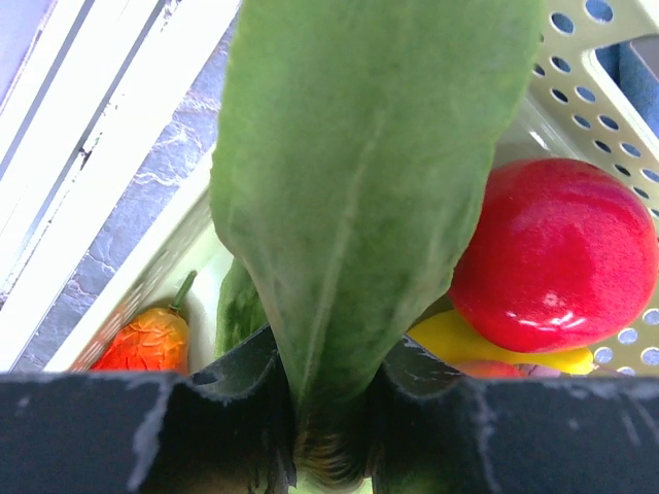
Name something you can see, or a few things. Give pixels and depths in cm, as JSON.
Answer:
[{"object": "green leaf", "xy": [350, 185], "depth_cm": 5.9}, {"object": "basket", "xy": [587, 62], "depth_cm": 12.8}]

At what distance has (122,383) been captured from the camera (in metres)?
0.034

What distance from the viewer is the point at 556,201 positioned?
133 mm

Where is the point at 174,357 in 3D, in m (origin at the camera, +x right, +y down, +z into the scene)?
(-0.077, 0.053, 0.191)

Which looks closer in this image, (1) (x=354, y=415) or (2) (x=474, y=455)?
(2) (x=474, y=455)

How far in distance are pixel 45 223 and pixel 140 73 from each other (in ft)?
0.314

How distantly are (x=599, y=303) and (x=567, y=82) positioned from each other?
7.8 centimetres

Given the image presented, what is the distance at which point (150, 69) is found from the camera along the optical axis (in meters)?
0.182

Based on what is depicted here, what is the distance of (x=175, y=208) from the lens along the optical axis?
110 mm

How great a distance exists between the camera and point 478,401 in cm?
3.2

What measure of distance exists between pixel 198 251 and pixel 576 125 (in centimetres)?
17.9

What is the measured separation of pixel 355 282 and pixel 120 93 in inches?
7.10

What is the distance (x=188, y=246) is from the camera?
19.6cm

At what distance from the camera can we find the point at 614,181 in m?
0.137

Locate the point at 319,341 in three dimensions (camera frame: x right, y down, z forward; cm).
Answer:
(-0.3, 1.7, 7.2)

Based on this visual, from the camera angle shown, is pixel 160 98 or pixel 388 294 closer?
pixel 388 294

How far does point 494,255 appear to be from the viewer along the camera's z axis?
140mm
